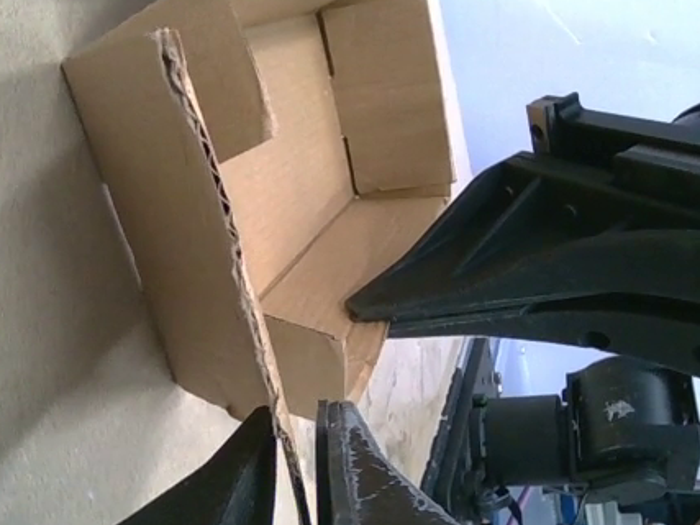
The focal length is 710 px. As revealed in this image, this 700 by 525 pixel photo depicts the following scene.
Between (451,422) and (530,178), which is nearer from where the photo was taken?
(530,178)

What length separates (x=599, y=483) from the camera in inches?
17.04

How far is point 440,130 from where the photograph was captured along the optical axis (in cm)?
31.5

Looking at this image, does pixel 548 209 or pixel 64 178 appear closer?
pixel 64 178

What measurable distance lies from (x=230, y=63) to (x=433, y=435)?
0.335 m

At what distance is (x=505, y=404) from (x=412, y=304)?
0.287 meters

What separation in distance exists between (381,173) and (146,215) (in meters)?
0.171

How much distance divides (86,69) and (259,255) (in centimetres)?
10.3

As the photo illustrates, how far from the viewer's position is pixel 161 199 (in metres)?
0.166

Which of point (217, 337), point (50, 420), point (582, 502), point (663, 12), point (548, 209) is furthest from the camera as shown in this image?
point (663, 12)

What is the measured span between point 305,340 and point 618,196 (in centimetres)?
10.6

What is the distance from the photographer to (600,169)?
23.6 cm

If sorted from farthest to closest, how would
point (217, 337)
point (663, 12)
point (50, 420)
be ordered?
point (663, 12) > point (217, 337) > point (50, 420)

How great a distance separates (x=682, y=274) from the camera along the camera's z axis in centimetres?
19.7

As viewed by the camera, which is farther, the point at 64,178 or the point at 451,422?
the point at 451,422

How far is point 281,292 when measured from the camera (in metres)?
0.257

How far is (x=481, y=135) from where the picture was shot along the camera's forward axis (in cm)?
70.5

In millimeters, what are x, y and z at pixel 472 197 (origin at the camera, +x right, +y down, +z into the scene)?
(44, -23, 252)

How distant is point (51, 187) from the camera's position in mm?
163

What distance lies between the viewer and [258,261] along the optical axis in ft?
0.828

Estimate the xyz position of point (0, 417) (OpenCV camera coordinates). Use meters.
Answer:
(-0.071, 0.032, 0.141)

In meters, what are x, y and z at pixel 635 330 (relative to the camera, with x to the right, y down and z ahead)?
(0.087, 0.021, 0.215)

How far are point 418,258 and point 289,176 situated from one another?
66 mm
